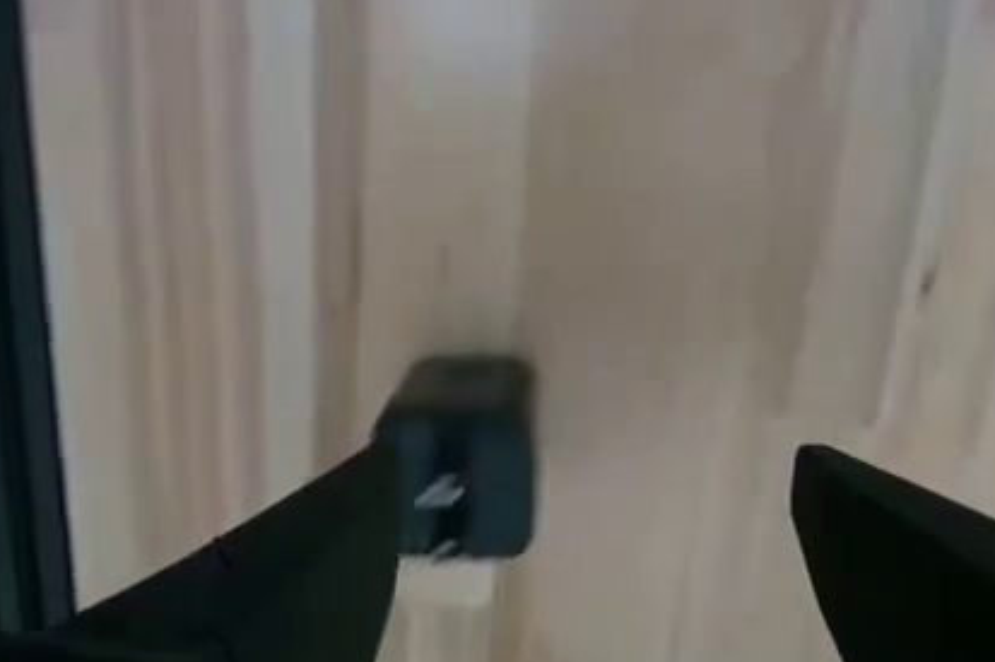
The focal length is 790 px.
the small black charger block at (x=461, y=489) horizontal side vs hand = left
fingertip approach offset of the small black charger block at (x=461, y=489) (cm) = 4
